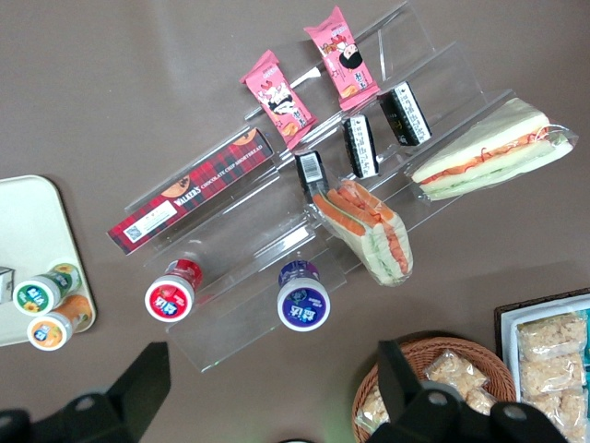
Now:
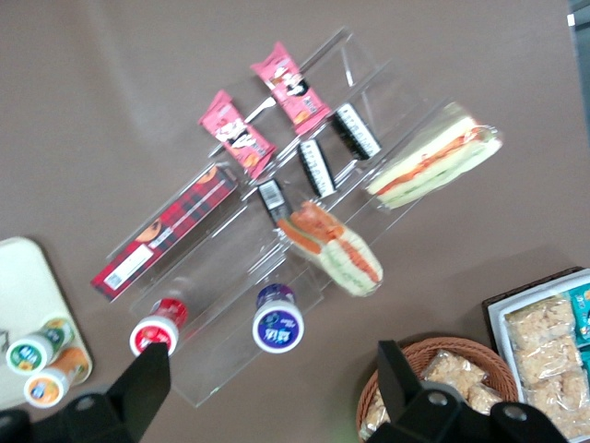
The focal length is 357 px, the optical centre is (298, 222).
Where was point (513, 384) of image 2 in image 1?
[512, 393]
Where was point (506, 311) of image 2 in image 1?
[519, 321]
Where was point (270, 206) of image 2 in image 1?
[308, 179]
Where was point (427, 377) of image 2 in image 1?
[429, 375]
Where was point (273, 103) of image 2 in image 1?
[318, 73]
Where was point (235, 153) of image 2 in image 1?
[275, 119]
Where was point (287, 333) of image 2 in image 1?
[312, 312]
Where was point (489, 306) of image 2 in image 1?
[503, 314]
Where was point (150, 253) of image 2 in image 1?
[174, 210]
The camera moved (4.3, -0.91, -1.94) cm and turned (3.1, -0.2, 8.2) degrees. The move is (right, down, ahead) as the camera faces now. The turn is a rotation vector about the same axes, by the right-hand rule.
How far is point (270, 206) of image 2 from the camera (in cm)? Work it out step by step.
Same point in image 1: (308, 179)
Lens distortion: small
Corrected for the turn = (308, 179) rotated by (-3.1, 0.2, -8.2) degrees = (304, 197)
Shift in x = 304 - 270 = 34 px
Pixels from centre = 304 - 298 = 6 px
Depth = (focal length * move right - pixels from centre * move ahead) / shift = (357 * 4.3 - 6 * (-1.94)) / 34 = (1535.1 - (-11.64)) / 34 = 1546.74 / 34 = 45.5 cm
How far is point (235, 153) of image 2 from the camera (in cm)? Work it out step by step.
Same point in image 1: (275, 119)
Lens distortion: small
Corrected for the turn = (275, 119) rotated by (-3.1, 0.2, -8.2) degrees = (264, 144)
Shift in x = 264 - 235 = 29 px
Pixels from centre = 264 - 298 = -34 px
Depth = (focal length * move right - pixels from centre * move ahead) / shift = (357 * 4.3 - (-34) * (-1.94)) / 29 = (1535.1 - 65.96) / 29 = 1469.14 / 29 = 50.7 cm
